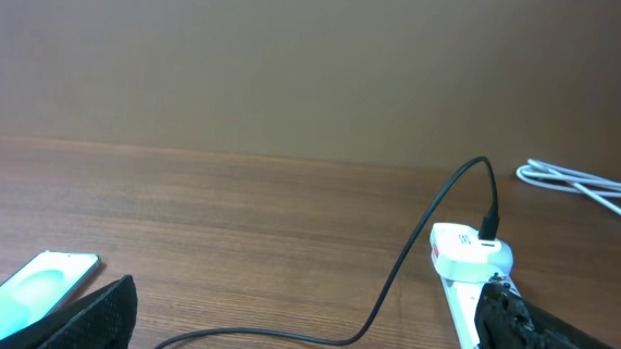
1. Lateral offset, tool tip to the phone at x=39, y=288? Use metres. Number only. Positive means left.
+0.250
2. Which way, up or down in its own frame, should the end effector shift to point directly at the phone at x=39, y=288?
down
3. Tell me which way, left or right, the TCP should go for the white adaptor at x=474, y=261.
right
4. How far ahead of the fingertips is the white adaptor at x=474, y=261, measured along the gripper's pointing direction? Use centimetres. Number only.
18.9
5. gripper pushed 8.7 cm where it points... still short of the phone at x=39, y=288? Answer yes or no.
yes
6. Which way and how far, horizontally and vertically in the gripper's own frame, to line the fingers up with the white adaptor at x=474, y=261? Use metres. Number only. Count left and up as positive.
(-0.153, -0.140)
